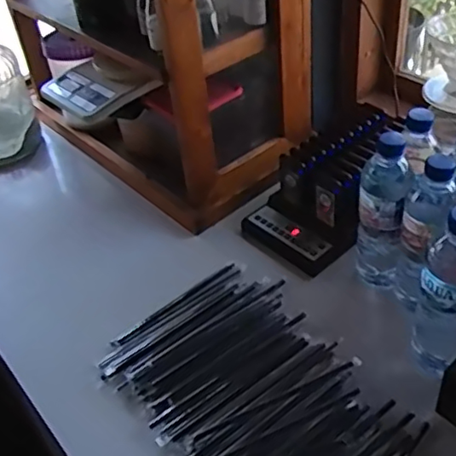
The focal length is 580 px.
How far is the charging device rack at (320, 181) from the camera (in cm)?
86.9
